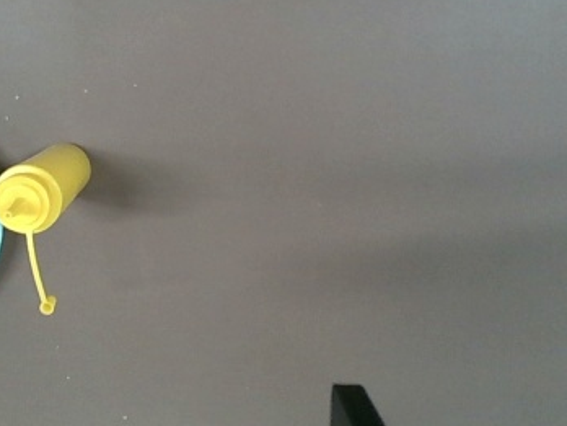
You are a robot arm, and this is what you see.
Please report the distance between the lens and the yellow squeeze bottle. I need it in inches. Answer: 16.4 inches
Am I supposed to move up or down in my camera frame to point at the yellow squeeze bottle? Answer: up
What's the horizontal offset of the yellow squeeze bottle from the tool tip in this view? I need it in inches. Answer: left: 3.6 inches
